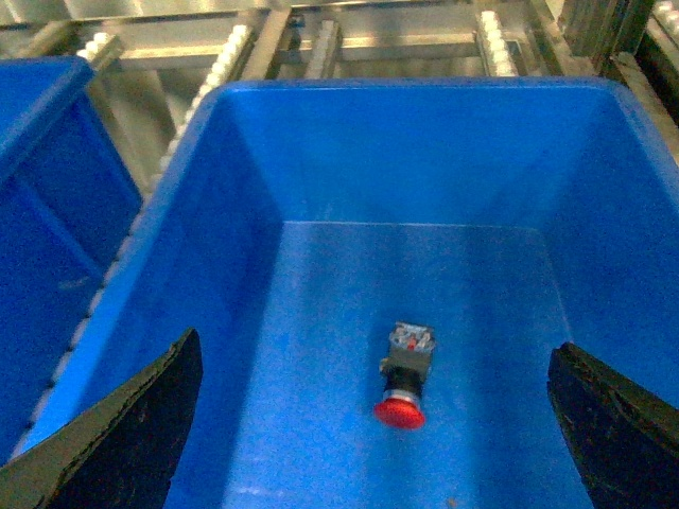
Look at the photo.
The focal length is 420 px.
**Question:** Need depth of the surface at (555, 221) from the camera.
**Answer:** 40.9 cm

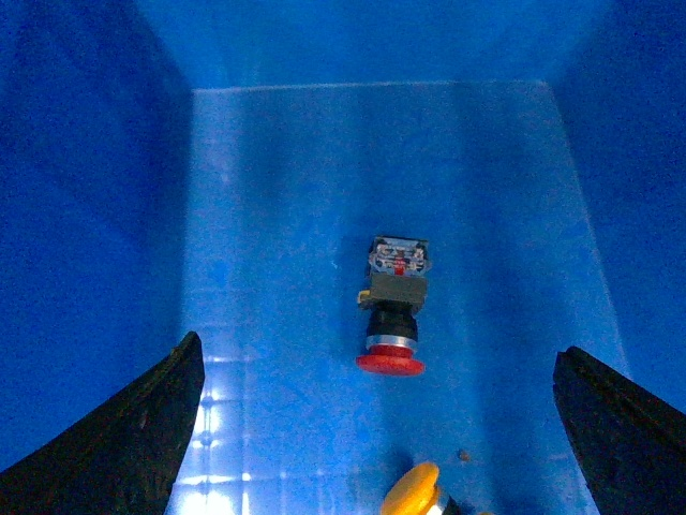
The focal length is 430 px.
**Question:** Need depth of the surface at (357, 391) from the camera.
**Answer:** 26.1 cm

